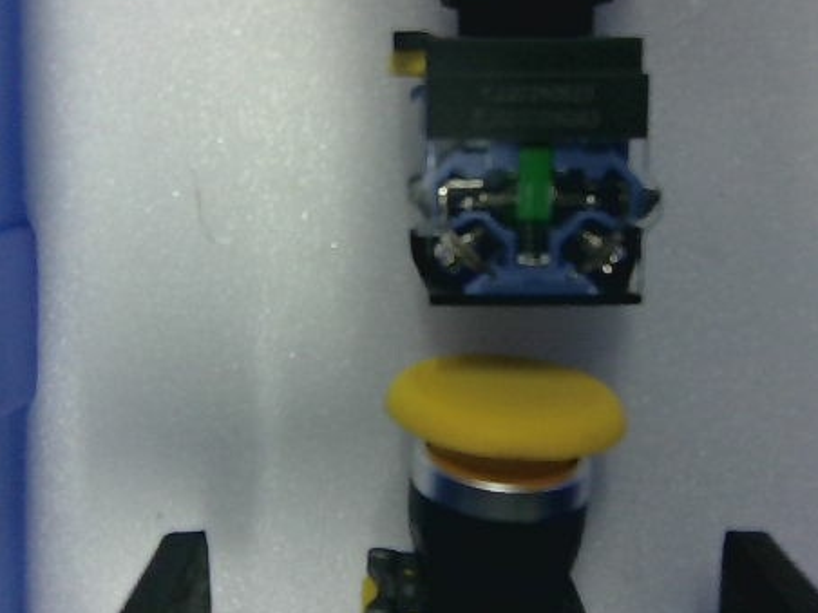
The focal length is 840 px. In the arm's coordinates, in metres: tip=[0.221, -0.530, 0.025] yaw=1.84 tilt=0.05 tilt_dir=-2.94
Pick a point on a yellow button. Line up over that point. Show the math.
Yellow button: pixel (473, 405)
Going straight down, the gripper lands at: (473, 548)
Offset right in the picture ≈ -0.001 m
Offset up in the picture ≈ 0.034 m
Picture right, in the arm's axes = (cos(yaw), sin(yaw)) = (cos(1.84), sin(1.84)) = (-0.266, 0.964)
Picture up, in the arm's axes = (-sin(yaw), cos(yaw)) = (-0.964, -0.266)
Move = offset right × picture right + offset up × picture up = -0.001 × (-0.266, 0.964) + 0.034 × (-0.964, -0.266) = (-0.033, -0.010) m
Goal = tip + move = (0.221, -0.530) + (-0.033, -0.010) = (0.188, -0.540) m
Length of the move = √((-0.033)² + (-0.010)²) = 0.034 m
Lined up already (within 0.02 m)? 0.034 ≥ 0.02, so no
